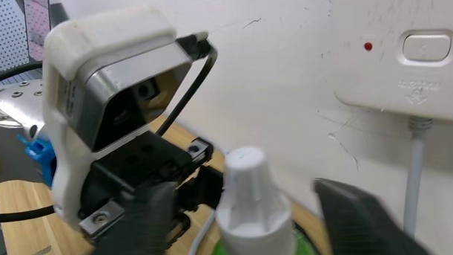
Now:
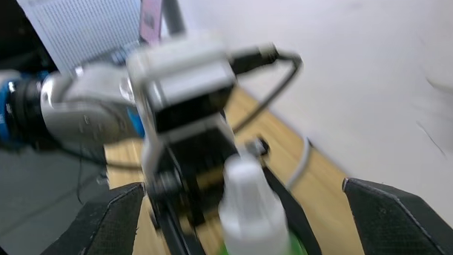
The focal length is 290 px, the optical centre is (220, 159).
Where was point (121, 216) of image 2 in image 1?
on the gripper
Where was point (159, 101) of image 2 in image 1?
moved
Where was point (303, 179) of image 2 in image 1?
hidden
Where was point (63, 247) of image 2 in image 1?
on the gripper
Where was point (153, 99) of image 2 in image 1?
moved
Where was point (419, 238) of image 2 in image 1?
on the gripper
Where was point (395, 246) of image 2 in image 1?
on the gripper
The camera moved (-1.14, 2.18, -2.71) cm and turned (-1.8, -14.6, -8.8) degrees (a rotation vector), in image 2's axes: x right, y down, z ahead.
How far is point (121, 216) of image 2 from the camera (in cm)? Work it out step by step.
Same point in image 1: it moves with the camera, so can't triangulate
Estimated depth ≈ 8.2 cm
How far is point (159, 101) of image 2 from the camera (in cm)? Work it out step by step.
Same point in image 1: it moved, so can't triangulate
Estimated depth ≈ 11.9 cm
